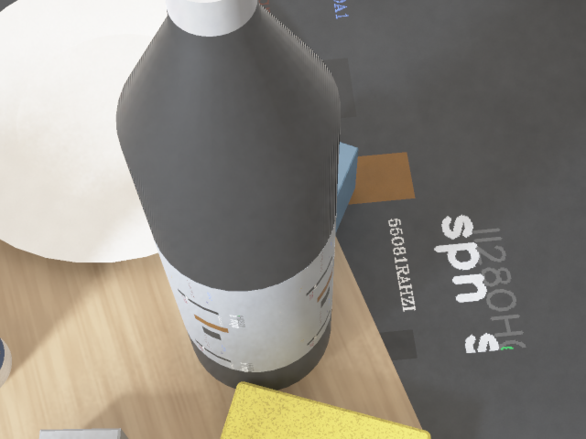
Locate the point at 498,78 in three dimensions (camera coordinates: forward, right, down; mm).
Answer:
(636, 148, -102)

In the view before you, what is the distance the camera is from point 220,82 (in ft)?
0.97

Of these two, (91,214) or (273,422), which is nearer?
(273,422)

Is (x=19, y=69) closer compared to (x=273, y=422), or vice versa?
(x=273, y=422)

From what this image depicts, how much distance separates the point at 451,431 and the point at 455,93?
0.795ft

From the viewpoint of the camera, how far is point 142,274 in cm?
56.9

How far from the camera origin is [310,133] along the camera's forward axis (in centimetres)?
32.6

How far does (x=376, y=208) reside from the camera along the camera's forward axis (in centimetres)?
58.8

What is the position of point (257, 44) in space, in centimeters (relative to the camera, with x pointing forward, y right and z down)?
(29.7, -1.2, -5.9)

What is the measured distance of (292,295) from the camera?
415mm

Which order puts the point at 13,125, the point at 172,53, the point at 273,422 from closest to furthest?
the point at 172,53, the point at 273,422, the point at 13,125

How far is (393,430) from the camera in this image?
486 millimetres

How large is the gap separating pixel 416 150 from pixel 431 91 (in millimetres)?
51

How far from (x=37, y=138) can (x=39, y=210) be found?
62 millimetres

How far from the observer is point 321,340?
513mm

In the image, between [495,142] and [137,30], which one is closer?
[495,142]

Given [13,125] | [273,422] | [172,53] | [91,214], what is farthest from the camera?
[13,125]

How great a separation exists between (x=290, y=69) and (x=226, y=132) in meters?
0.03

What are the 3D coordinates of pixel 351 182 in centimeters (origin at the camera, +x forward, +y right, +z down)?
(56.9, 3.7, -2.4)

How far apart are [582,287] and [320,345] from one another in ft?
0.57

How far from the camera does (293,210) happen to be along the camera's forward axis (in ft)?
1.13

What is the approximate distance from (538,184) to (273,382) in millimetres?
227

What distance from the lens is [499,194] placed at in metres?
0.59
